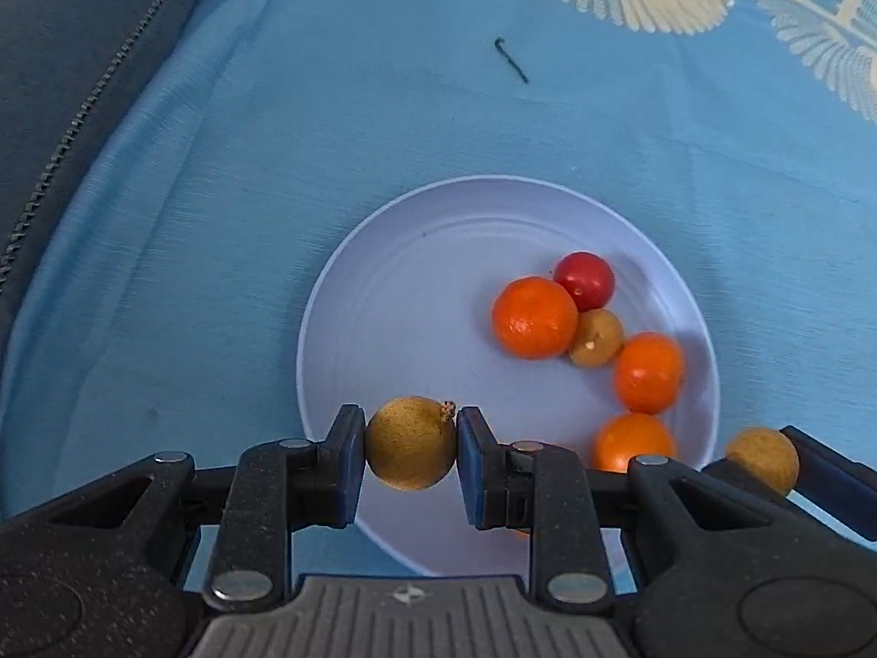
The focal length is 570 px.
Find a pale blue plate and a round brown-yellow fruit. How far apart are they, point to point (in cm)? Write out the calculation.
Pale blue plate: pixel (398, 260), depth ≈ 26.5 cm
Round brown-yellow fruit: pixel (410, 442), depth ≈ 12.2 cm
Difference in the image plane ≈ 4.6 cm
Depth difference = 26.5 − 12.2 = 14.3 cm
Distance = √(difference in the image plane² + depth difference²) = √(4.6² + 14.3²) = 15.0 cm
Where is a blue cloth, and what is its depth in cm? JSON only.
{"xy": [246, 169], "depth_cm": 29.3}
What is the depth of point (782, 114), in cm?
36.7
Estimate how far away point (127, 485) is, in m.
0.080
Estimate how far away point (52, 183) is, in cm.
24.6
